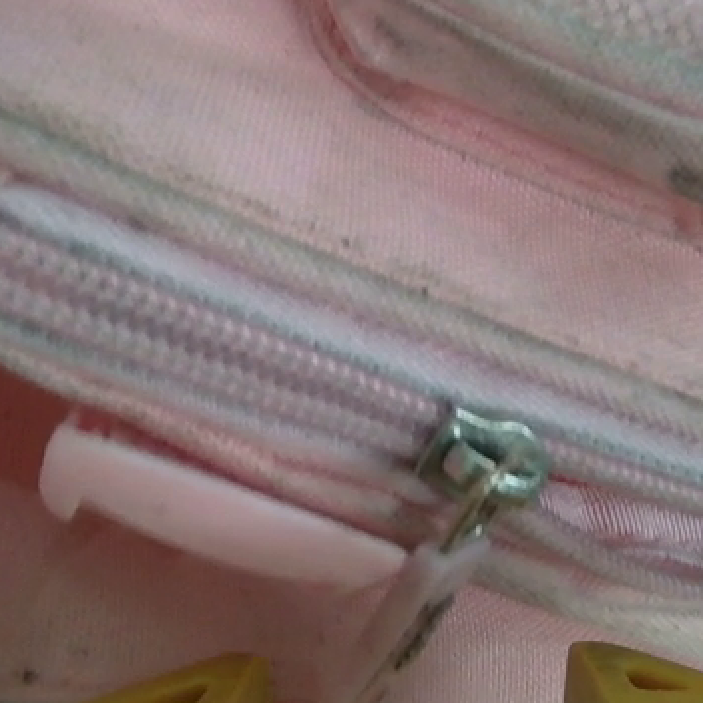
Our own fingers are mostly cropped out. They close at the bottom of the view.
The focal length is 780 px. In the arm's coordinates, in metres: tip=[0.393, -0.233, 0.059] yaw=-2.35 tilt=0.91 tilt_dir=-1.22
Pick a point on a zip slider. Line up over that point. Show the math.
Zip slider: pixel (488, 463)
Where the gripper would land: (382, 679)
Gap right in the picture ≈ -0.007 m (measured parallel to the ground, though from here the point appears right of the landing spot)
Gap up in the picture ≈ 0.020 m
Picture right, in the arm's axes = (cos(yaw), sin(yaw)) = (cos(-2.35), sin(-2.35)) = (-0.703, -0.711)
Picture up, in the arm's axes = (-sin(yaw), cos(yaw)) = (0.711, -0.703)
Move = gap right × picture right + gap up × picture up = -0.007 × (-0.703, -0.711) + 0.020 × (0.711, -0.703) = (0.019, -0.009) m
Target = tip + move = (0.393, -0.233) + (0.019, -0.009) = (0.412, -0.242) m
Distance to move = √(0.019² + (-0.009)²) = 0.021 m
Lined up before moving (within 0.02 m)? 0.021 ≥ 0.02, so no
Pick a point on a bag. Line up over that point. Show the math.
Bag: pixel (397, 311)
Where the gripper would land: (382, 679)
Gap right in the picture ≈ -0.017 m
Gap up in the picture ≈ 0.033 m
Picture right, in the arm's axes = (cos(yaw), sin(yaw)) = (cos(-2.35), sin(-2.35)) = (-0.703, -0.711)
Picture up, in the arm's axes = (-sin(yaw), cos(yaw)) = (0.711, -0.703)
Move = gap right × picture right + gap up × picture up = -0.017 × (-0.703, -0.711) + 0.033 × (0.711, -0.703) = (0.035, -0.011) m
Target = tip + move = (0.393, -0.233) + (0.035, -0.011) = (0.428, -0.244) m
Distance to move = √(0.035² + (-0.011)²) = 0.037 m
Lined up before moving (within 0.02 m)? 0.037 ≥ 0.02, so no
